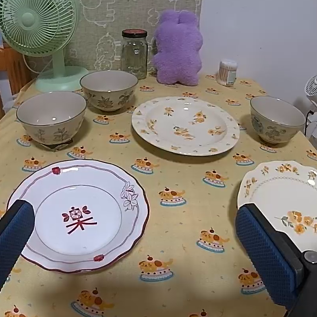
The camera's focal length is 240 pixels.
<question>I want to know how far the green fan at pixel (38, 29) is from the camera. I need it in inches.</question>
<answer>19.1 inches.</answer>
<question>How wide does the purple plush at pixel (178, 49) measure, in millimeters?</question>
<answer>138 millimeters.</answer>
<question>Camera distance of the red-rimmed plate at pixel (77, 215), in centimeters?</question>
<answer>29.7 centimeters.</answer>
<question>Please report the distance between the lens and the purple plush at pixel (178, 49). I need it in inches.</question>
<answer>24.8 inches.</answer>
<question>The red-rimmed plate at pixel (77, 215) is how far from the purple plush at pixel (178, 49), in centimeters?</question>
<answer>50.7 centimeters.</answer>
